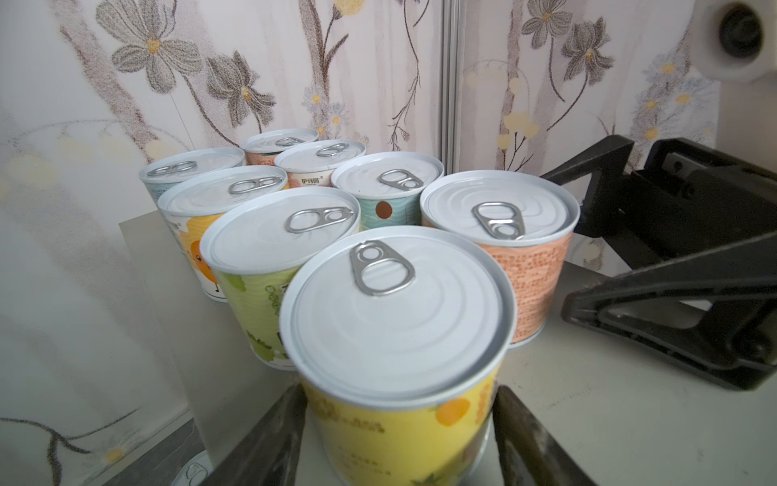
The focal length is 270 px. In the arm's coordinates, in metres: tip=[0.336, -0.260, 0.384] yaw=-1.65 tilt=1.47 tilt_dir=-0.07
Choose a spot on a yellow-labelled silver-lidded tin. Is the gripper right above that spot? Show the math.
Yellow-labelled silver-lidded tin: at (395, 324)
Going straight down, the gripper lands at: (394, 396)
Error right in the image: about 0.003 m
Error up in the image: about 0.002 m
Image right, in the arm's axes = (cos(yaw), sin(yaw)) = (cos(-1.65), sin(-1.65)) = (-0.079, -0.997)
Image up, in the arm's axes = (-sin(yaw), cos(yaw)) = (0.997, -0.079)
Move = error right * image right + error up * image up = 0.003 * (-0.079, -0.997) + 0.002 * (0.997, -0.079) = (0.002, -0.003) m
Target = tip + move = (0.336, -0.260) + (0.002, -0.003) = (0.338, -0.263) m
Distance to move = sqrt(0.002^2 + (-0.003)^2) = 0.004 m
Lined up (within 0.02 m)? 0.004 < 0.02, so yes
